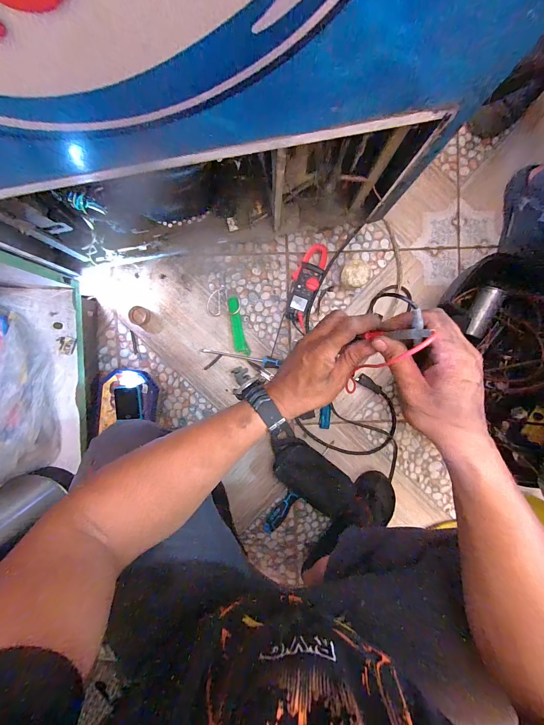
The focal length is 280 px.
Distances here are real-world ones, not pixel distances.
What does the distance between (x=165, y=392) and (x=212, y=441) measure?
16.15 inches

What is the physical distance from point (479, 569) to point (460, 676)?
0.664 feet

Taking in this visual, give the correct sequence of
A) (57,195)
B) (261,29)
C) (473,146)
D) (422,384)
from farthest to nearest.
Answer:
(473,146)
(57,195)
(422,384)
(261,29)

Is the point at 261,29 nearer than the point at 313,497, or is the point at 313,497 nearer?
the point at 261,29

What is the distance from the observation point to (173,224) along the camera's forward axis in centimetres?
54.3

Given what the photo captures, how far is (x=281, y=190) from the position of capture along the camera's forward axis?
40.1 cm

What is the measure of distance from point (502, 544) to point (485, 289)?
51.1cm

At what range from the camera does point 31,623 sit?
185mm

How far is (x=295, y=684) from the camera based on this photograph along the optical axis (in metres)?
0.182

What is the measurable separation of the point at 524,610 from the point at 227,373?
560 millimetres

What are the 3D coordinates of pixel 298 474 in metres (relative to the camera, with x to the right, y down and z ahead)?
(0.063, 0.265, 0.666)

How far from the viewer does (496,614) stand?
24.3cm

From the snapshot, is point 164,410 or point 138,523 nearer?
point 138,523

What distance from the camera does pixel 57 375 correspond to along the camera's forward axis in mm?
544

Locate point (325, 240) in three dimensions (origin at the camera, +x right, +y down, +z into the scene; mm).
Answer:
(125, -282, 653)

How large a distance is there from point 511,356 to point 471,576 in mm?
521

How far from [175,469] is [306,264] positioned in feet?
1.679

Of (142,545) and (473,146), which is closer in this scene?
(142,545)

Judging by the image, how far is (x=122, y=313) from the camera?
653 millimetres

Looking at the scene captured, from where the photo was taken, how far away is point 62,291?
1.749ft

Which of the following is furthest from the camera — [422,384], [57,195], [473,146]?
[473,146]

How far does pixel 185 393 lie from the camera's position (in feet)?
2.184

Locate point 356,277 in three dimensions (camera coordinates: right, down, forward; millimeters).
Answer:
(181, -180, 601)
